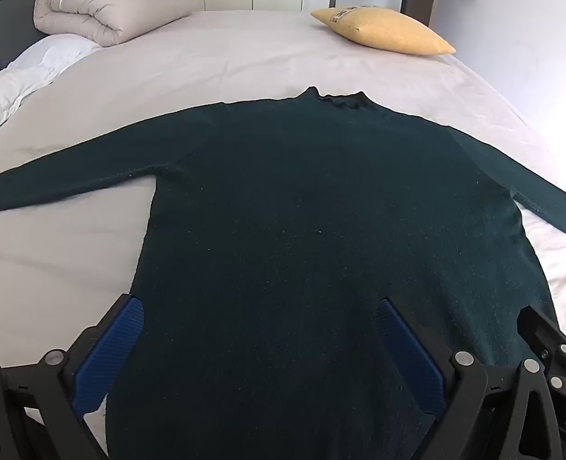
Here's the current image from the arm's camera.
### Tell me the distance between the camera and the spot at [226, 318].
9.4 inches

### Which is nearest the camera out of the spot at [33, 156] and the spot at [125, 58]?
The spot at [33, 156]

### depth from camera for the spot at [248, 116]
17.3 inches

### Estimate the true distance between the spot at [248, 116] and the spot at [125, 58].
27.0 inches

